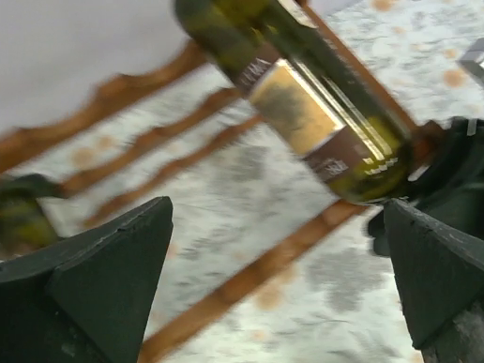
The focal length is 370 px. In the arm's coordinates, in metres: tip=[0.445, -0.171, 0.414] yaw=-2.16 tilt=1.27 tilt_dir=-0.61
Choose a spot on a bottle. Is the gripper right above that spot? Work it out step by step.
Bottle: pixel (261, 38)
Spot straight below the gripper: (261, 256)
Error right in the image ≈ -0.008 m
Error up in the image ≈ 0.124 m
Image right, in the arm's axes = (cos(yaw), sin(yaw)) = (cos(-2.16), sin(-2.16)) = (-0.556, -0.831)
Image up, in the arm's axes = (-sin(yaw), cos(yaw)) = (0.831, -0.556)
Move = error right × image right + error up × image up = -0.008 × (-0.556, -0.831) + 0.124 × (0.831, -0.556) = (0.107, -0.062) m
Goal = tip + move = (0.445, -0.171) + (0.107, -0.062) = (0.552, -0.233) m
Distance to move = √(0.107² + (-0.062)²) = 0.124 m
Lined up (within 0.02 m)? 0.124 ≥ 0.02, so no
